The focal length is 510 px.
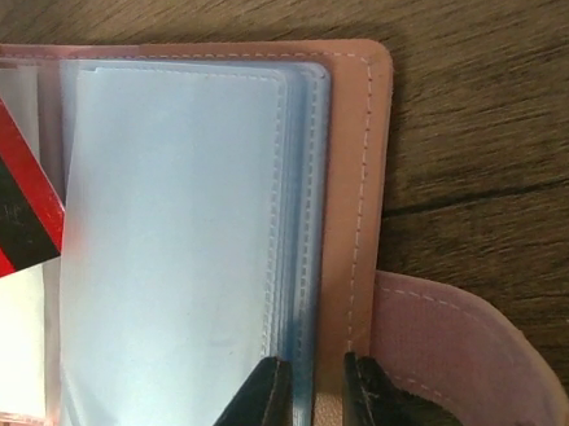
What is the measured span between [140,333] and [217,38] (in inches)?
2.53

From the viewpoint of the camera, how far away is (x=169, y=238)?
103mm

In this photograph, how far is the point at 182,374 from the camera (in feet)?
0.35

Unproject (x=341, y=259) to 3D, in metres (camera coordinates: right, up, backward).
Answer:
(0.010, -0.008, -0.091)

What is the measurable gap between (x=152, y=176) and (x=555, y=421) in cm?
8.1

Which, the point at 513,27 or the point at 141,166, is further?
the point at 141,166

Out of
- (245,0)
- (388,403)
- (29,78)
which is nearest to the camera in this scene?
(388,403)

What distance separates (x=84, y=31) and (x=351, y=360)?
99 millimetres

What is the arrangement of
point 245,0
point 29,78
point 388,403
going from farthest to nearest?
point 29,78 → point 245,0 → point 388,403

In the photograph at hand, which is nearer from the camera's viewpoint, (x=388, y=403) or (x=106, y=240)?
(x=388, y=403)

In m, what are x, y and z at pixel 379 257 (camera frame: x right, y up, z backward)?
(0.018, -0.008, -0.094)

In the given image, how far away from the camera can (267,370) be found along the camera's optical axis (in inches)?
3.40

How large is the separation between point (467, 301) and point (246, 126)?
0.161 ft

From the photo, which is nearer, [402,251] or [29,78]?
[402,251]

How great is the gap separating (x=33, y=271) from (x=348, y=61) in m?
0.09

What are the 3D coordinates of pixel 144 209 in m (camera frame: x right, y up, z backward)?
(-0.029, 0.001, -0.105)

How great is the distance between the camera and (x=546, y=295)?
80 millimetres

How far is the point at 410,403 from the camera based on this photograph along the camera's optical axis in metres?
0.09

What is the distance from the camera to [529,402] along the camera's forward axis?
72mm

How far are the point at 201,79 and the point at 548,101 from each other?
6.0 centimetres

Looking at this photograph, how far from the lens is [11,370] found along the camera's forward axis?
0.13 metres

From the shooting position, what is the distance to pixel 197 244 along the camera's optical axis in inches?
3.95

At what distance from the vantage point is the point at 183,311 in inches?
4.09
